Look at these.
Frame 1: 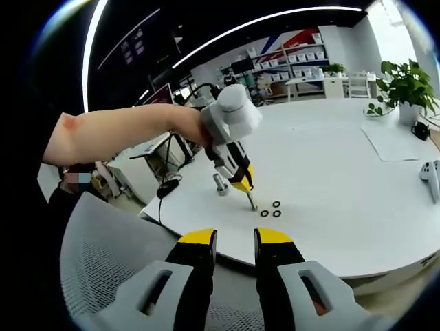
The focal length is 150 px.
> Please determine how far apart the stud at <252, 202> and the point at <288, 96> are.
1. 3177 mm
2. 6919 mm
1
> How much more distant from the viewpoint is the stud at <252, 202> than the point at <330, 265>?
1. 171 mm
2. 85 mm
1
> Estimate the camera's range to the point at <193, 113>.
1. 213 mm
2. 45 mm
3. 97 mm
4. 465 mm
1
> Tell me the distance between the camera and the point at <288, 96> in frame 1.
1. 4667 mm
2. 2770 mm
2
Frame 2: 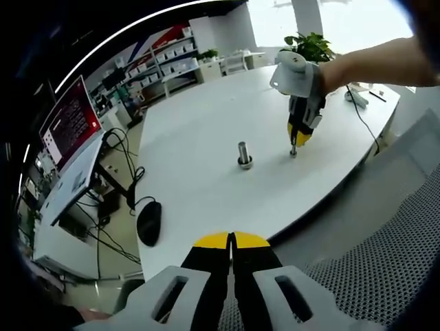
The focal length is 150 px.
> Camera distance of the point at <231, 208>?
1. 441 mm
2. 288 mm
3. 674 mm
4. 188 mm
2
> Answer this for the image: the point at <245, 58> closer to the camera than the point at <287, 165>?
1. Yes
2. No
2
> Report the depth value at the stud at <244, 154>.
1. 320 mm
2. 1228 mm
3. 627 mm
1
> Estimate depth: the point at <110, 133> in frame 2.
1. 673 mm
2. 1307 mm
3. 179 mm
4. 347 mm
4
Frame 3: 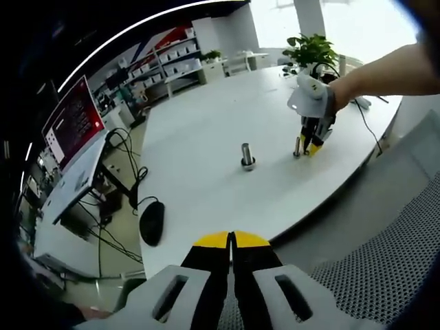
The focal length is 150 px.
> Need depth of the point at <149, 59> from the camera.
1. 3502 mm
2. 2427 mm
1
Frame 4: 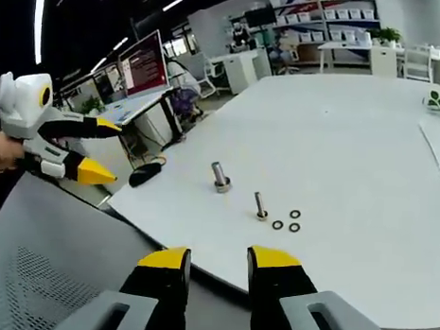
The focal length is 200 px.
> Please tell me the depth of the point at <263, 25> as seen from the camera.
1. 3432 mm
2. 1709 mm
1
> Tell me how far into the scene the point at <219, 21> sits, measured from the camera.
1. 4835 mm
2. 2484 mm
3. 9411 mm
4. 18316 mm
1
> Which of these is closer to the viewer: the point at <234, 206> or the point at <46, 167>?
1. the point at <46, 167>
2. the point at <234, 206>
1
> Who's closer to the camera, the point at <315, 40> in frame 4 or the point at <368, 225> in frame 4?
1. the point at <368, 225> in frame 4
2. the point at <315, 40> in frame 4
1
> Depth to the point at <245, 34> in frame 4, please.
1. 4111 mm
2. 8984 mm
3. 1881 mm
1
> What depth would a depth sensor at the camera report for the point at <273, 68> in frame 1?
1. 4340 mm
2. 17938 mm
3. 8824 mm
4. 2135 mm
1
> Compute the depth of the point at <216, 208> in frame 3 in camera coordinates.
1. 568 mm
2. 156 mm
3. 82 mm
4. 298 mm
4
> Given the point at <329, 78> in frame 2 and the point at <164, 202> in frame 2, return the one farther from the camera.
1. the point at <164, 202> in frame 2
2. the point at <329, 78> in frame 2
1
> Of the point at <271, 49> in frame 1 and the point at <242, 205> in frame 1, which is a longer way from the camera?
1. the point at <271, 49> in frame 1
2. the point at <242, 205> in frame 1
1
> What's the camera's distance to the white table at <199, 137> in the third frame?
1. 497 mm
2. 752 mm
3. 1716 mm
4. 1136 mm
1
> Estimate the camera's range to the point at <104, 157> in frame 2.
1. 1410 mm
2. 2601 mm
2
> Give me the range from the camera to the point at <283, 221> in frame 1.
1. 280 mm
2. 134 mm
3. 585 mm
1
